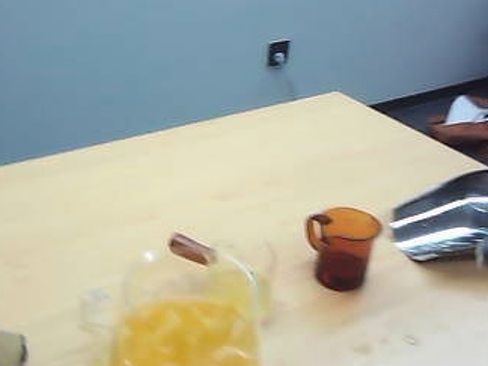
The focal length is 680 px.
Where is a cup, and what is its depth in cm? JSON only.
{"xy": [342, 234], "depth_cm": 64.4}
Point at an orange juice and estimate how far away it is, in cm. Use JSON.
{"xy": [189, 350], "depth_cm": 32.7}
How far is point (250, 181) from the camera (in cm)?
82.7
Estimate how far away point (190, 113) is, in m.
2.401
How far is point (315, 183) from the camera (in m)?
0.831
